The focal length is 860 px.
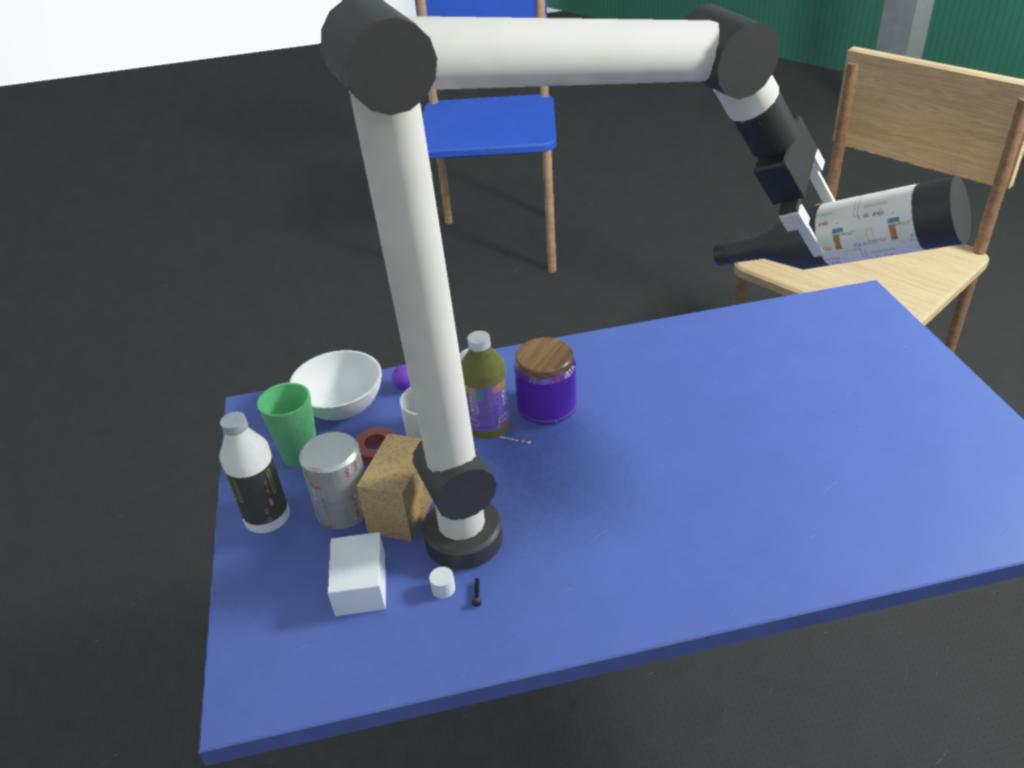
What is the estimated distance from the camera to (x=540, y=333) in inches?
104.42

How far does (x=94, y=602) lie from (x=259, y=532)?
42.35 inches

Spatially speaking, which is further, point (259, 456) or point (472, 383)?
point (472, 383)

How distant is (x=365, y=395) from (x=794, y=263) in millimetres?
612

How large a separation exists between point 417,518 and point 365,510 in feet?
0.221

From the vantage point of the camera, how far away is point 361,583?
3.259 ft

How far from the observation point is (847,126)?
2.077 meters

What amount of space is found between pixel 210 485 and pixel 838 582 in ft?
5.521

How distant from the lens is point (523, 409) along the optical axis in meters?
1.248

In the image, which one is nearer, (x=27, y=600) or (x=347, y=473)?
(x=347, y=473)

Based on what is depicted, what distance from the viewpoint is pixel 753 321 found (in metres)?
1.417

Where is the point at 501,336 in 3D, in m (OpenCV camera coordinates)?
(-0.032, -0.146, 2.654)

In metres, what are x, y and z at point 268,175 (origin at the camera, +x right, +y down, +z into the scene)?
(-1.040, -0.890, 3.690)

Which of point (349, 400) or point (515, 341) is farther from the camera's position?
point (515, 341)

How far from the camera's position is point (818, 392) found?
49.93 inches

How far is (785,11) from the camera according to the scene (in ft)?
13.929

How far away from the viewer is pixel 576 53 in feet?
2.539

